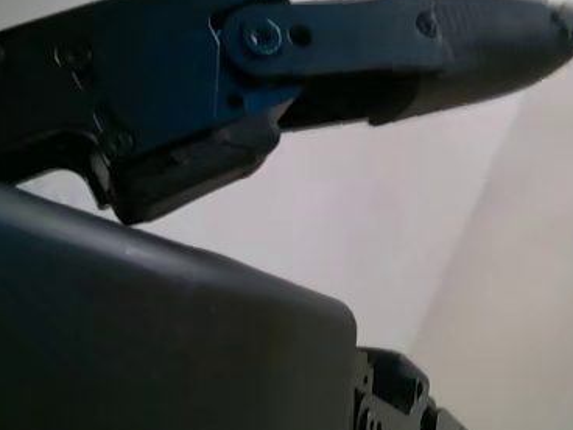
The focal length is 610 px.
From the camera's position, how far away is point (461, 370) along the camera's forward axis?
70.3 cm

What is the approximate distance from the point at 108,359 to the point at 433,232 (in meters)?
0.54

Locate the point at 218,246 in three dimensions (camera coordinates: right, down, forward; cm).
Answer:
(-3.7, 1.7, 34.1)

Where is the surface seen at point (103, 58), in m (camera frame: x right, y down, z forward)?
(-0.025, -0.021, 0.081)

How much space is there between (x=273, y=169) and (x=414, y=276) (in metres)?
0.26

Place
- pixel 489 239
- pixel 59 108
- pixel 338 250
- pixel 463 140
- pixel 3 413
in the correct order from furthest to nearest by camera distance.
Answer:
1. pixel 489 239
2. pixel 463 140
3. pixel 338 250
4. pixel 59 108
5. pixel 3 413

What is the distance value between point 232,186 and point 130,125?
25.4 centimetres

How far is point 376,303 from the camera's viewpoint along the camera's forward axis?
1.700ft

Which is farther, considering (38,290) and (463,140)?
(463,140)

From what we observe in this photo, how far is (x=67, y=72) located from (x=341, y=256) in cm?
38.1

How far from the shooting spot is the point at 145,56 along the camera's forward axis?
0.08 m

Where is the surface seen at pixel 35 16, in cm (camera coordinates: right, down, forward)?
(-9.1, -7.2, 21.7)

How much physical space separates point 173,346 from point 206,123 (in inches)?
1.25

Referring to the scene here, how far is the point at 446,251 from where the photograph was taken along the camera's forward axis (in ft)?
2.03

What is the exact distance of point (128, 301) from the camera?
2.53 inches

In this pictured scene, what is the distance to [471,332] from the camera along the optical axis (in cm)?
72.0

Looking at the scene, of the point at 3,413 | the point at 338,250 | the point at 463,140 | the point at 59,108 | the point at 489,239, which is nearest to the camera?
the point at 3,413

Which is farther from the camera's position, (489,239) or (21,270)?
(489,239)

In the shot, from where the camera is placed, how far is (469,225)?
651mm

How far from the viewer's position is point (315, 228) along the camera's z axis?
16.30 inches

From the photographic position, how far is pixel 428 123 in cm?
51.3

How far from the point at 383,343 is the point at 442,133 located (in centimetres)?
19.4

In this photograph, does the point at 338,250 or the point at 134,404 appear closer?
the point at 134,404
